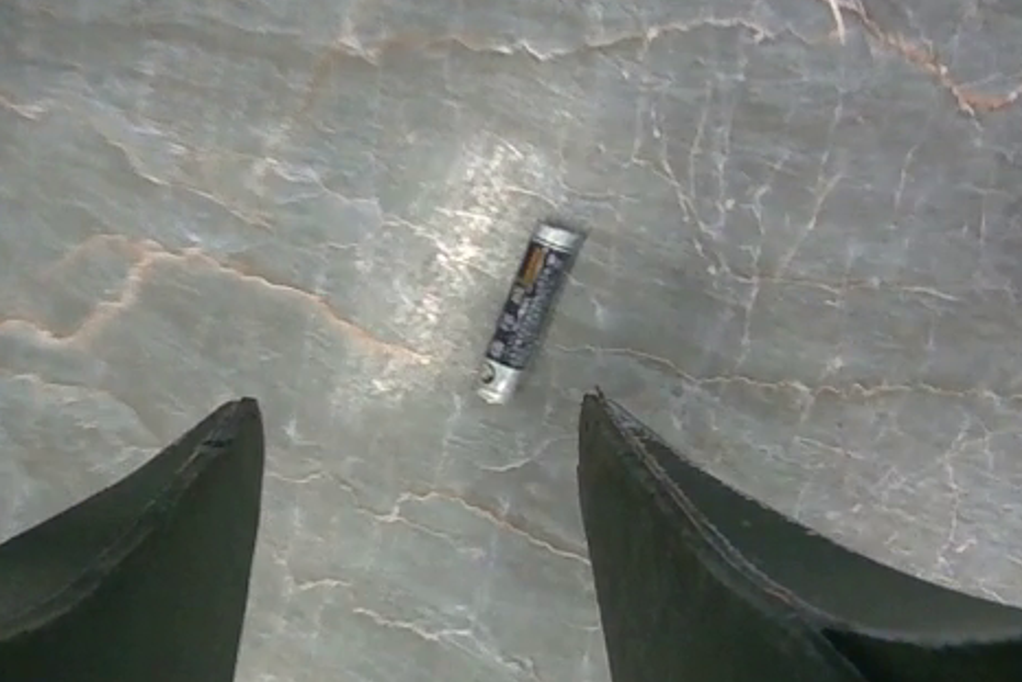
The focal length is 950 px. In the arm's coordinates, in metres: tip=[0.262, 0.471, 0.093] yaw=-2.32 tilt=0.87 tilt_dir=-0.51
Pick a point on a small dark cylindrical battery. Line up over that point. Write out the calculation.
Small dark cylindrical battery: at (558, 242)
Where the gripper would land: (509, 370)
Error right in the picture ≈ 0.012 m
Error up in the picture ≈ 0.029 m
Picture right, in the arm's axes = (cos(yaw), sin(yaw)) = (cos(-2.32), sin(-2.32)) = (-0.681, -0.732)
Picture up, in the arm's axes = (-sin(yaw), cos(yaw)) = (0.732, -0.681)
Move = error right × picture right + error up × picture up = 0.012 × (-0.681, -0.732) + 0.029 × (0.732, -0.681) = (0.013, -0.029) m
Goal = tip + move = (0.262, 0.471) + (0.013, -0.029) = (0.275, 0.442) m
Distance to move = √(0.013² + (-0.029)²) = 0.032 m
Already lined up (within 0.02 m)? 0.032 ≥ 0.02, so no
